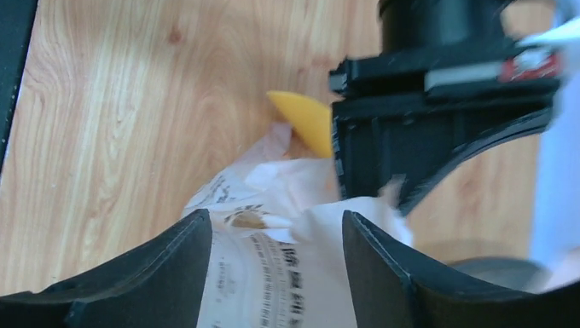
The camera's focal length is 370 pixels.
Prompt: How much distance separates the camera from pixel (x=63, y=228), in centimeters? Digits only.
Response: 31.3

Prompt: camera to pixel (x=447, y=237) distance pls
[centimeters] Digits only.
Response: 51.6

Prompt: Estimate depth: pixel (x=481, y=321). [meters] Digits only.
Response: 0.049

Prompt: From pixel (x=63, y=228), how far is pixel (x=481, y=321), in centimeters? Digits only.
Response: 34.9

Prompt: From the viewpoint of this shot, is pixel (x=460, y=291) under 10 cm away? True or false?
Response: true

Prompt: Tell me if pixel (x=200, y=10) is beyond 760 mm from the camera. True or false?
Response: false

